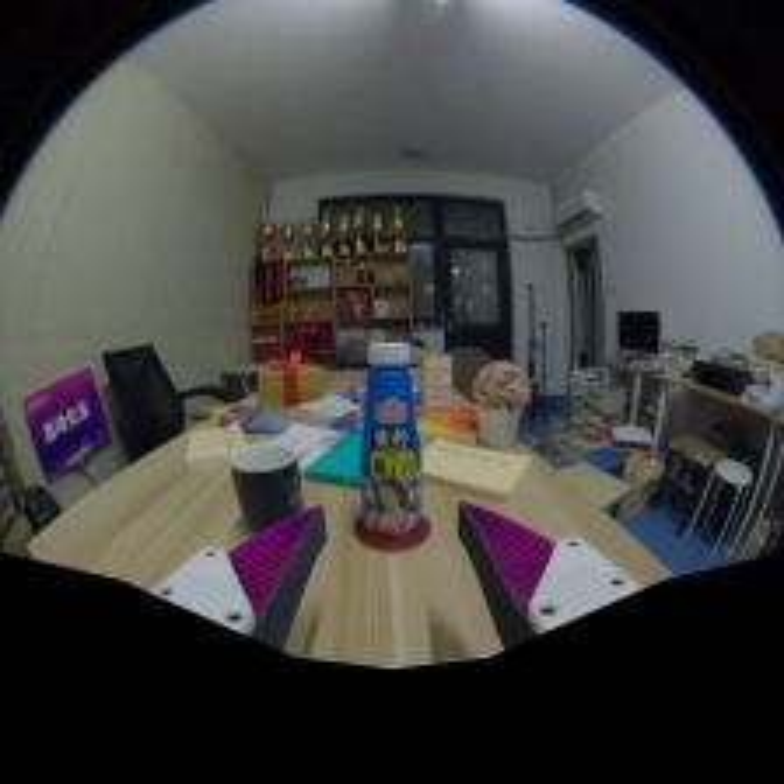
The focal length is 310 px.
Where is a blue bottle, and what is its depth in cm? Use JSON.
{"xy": [390, 446], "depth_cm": 30.4}
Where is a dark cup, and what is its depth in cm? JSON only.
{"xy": [267, 484], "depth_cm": 27.8}
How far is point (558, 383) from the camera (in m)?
3.71
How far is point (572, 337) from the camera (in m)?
3.50
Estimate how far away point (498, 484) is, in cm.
40.1
